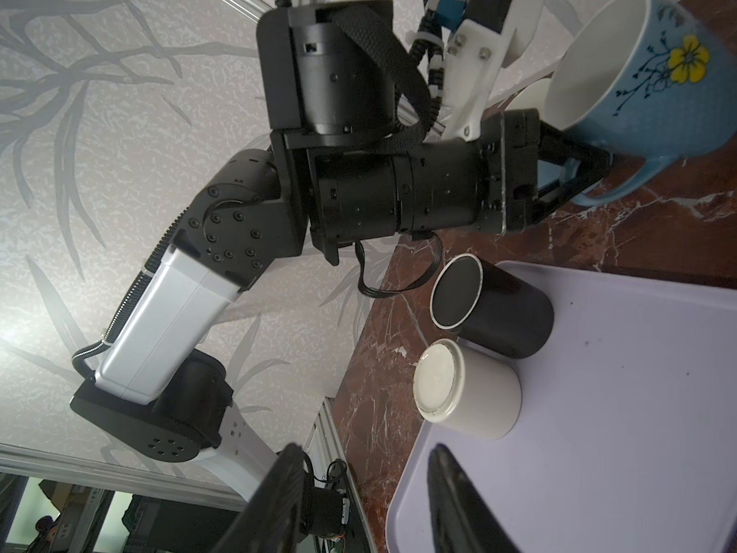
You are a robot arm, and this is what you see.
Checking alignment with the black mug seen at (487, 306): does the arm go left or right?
Right
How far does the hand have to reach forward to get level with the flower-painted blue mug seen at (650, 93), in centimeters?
About 15.1 centimeters
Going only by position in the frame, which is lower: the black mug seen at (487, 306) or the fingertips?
The fingertips
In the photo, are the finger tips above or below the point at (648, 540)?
Above
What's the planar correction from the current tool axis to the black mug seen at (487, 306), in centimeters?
Right 12.3 centimeters / down 6.6 centimeters
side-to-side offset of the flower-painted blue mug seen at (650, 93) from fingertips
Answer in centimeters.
Right 17.7 centimeters
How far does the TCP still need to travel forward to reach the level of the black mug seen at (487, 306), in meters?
About 0.188 meters
